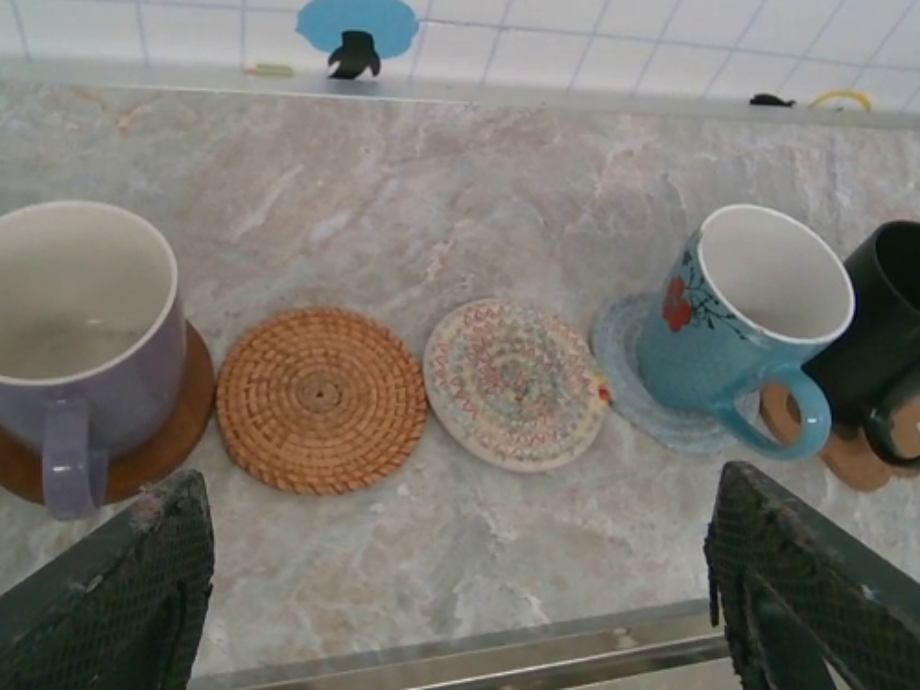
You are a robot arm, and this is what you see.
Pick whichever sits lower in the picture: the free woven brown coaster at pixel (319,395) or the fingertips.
The fingertips
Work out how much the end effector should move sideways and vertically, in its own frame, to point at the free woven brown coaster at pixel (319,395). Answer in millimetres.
Left by 70 millimetres, down by 163 millimetres
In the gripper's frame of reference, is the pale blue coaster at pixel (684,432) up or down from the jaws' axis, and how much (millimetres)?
Down by 200 millimetres
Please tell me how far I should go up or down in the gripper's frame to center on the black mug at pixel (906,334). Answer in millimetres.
Down by 131 millimetres
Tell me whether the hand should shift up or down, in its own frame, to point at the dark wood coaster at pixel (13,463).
Down
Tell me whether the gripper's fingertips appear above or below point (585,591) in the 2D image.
Above
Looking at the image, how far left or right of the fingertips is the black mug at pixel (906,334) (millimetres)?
Right by 230 millimetres
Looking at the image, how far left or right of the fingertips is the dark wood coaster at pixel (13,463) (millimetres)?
Left by 194 millimetres
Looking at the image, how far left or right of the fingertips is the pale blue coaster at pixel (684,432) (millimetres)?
Right by 128 millimetres
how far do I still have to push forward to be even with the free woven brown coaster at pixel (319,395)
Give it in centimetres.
Roughly 22.9 centimetres
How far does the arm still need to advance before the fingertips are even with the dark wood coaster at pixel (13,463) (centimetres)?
Roughly 16.7 centimetres
